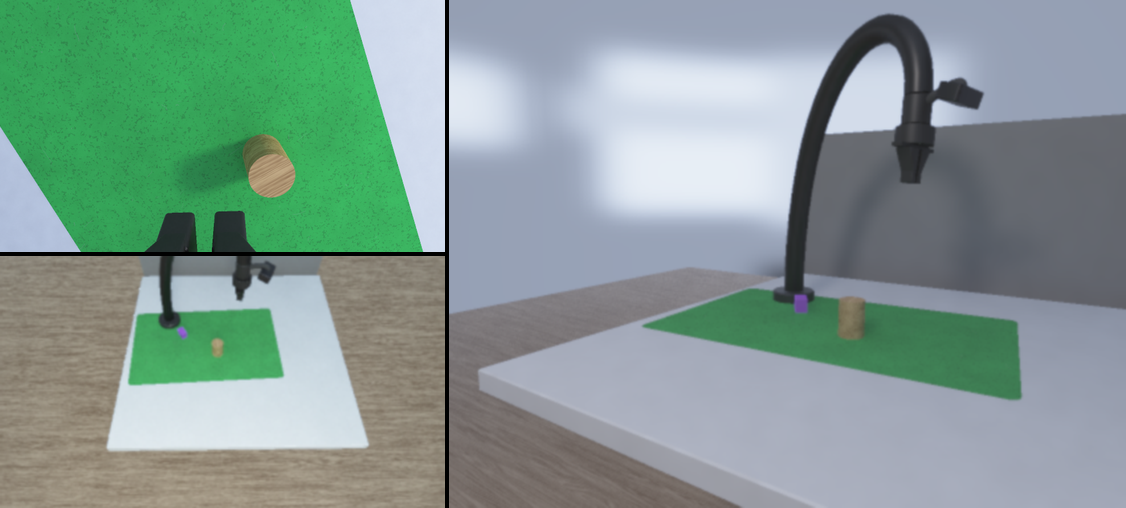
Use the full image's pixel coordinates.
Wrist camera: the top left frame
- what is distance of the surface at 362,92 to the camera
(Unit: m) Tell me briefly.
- Looks like 0.351 m.
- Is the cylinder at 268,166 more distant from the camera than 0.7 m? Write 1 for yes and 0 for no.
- 0
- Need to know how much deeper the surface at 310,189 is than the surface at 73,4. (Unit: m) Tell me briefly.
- Looks like 0.058 m.
